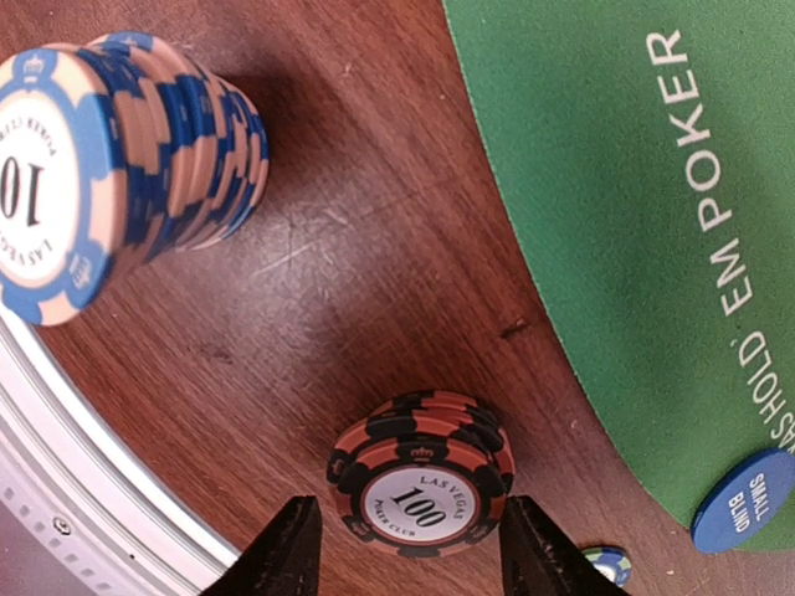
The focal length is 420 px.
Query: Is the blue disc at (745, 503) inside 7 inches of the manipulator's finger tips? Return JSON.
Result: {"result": true}
